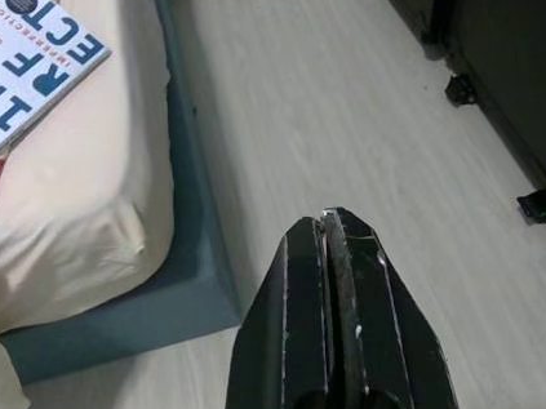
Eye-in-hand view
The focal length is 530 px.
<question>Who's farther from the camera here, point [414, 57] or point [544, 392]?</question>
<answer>point [414, 57]</answer>
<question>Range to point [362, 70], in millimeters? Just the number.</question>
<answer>1158</answer>
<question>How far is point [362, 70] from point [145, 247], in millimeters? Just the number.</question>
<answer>742</answer>
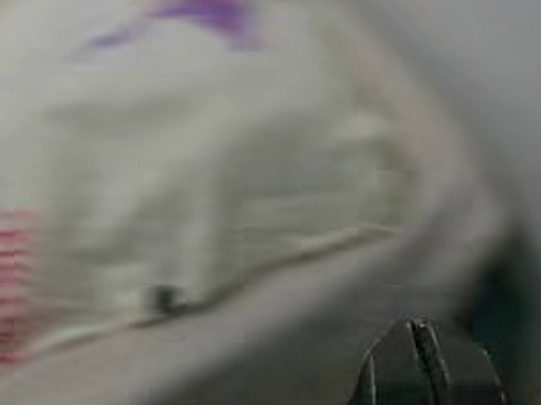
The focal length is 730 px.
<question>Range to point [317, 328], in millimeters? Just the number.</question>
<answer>517</answer>
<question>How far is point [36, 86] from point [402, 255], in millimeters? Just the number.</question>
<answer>276</answer>
